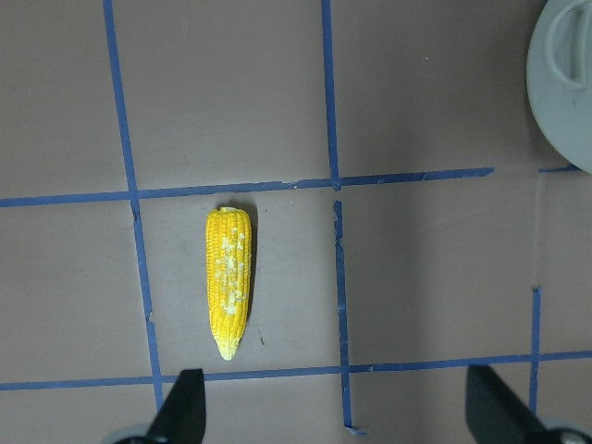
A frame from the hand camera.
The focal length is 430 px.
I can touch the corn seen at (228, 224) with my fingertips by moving 9.1 centimetres left, 2.2 centimetres up and 31.2 centimetres forward.
